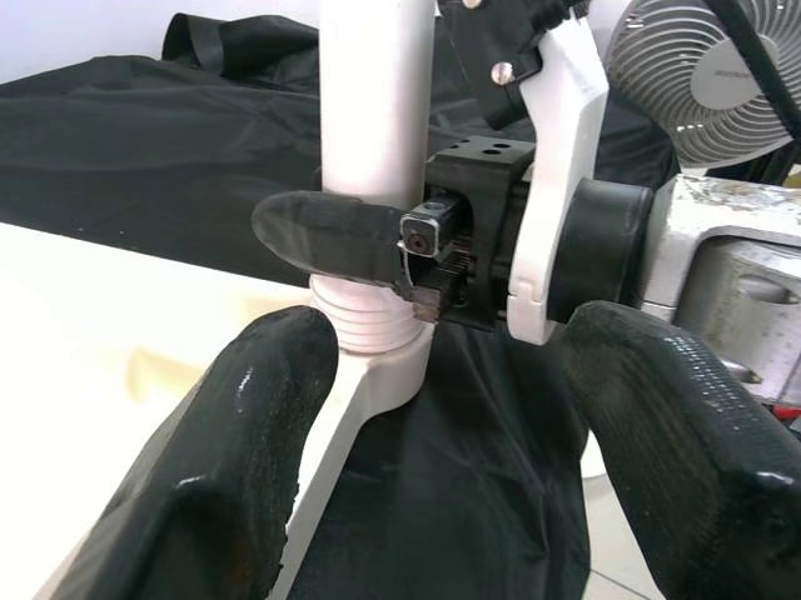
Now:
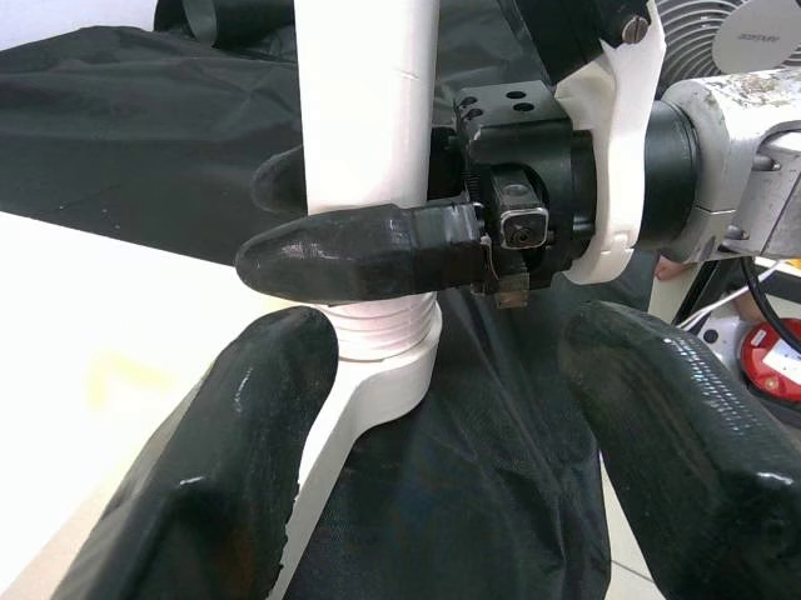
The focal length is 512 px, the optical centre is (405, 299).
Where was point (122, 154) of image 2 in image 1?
[136, 177]
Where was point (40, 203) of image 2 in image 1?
[60, 222]
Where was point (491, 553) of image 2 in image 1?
[481, 546]
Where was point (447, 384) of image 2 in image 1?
[442, 394]
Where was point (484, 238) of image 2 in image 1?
moved
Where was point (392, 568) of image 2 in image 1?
[391, 558]
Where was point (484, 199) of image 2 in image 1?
moved
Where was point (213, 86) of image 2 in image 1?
[221, 113]
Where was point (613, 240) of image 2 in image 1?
moved
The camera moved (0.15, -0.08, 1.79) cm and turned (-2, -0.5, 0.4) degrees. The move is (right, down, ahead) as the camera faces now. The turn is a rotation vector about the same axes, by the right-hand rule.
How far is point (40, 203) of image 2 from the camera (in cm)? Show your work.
Same point in image 1: (60, 222)
Lens distortion: small
Without the rotation = (60, 222) rotated by (2, 0.5, -0.4) degrees = (64, 207)
Disparity in x = 64 - 40 = 24 px
Pixels from centre = 64 - 405 = -341 px
Depth = (focal length × move right - pixels from centre × move ahead) / disparity = (512 × 0.15 - (-341) × 1.79) / 24 = (76.8 - (-610.39)) / 24 = 687.19 / 24 = 28.6 cm
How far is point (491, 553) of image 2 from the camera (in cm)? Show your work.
Same point in image 1: (481, 546)
Lens distortion: small
Without the rotation = (481, 546) rotated by (2, 0.5, -0.4) degrees = (486, 524)
Disparity in y = 524 - 553 = -29 px
Pixels from centre = 524 - 299 = 225 px
Depth = (focal length × move down - pixels from centre × move ahead) / disparity = (512 × (-0.08) - 225 × 1.79) / (-29) = (-40.96 - 402.75) / (-29) = -443.71 / (-29) = 15.3 cm
